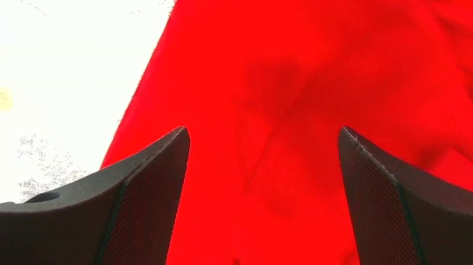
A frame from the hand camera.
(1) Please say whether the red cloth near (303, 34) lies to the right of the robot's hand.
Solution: Yep.
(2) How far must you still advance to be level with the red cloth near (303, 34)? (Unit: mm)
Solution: Roughly 68 mm.
